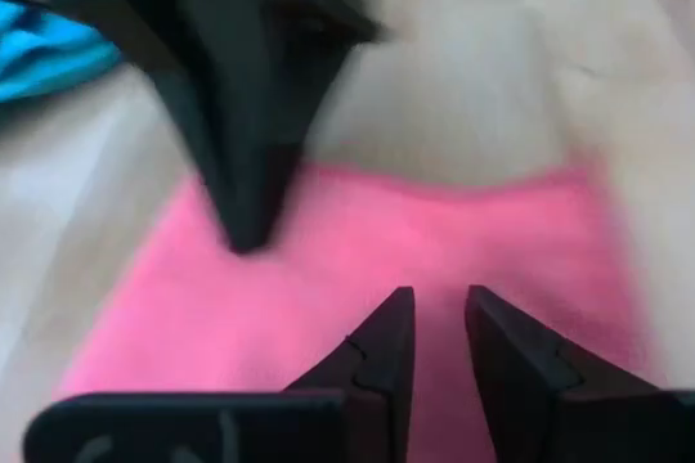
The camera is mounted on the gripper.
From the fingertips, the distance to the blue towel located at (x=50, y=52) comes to 24.5 cm.
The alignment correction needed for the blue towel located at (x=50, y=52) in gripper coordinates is 19.2 cm to the left and 7.2 cm up.
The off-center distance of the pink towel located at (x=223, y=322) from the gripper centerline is 6.6 cm to the left.
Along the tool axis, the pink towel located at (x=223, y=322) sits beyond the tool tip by 1.3 cm.
